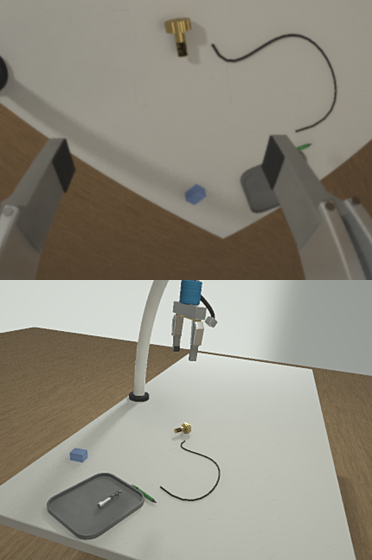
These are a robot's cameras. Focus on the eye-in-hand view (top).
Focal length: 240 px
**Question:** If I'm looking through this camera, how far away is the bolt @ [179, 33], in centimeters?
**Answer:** 31.7 centimeters

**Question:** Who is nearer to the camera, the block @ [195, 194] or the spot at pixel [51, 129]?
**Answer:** the spot at pixel [51, 129]

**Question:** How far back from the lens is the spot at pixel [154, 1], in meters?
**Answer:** 0.308 meters

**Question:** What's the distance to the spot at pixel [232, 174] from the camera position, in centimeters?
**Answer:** 54.1 centimeters

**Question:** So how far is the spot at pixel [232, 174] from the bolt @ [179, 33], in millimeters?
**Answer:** 344 millimeters

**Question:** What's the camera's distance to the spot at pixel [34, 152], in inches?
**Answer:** 51.3 inches

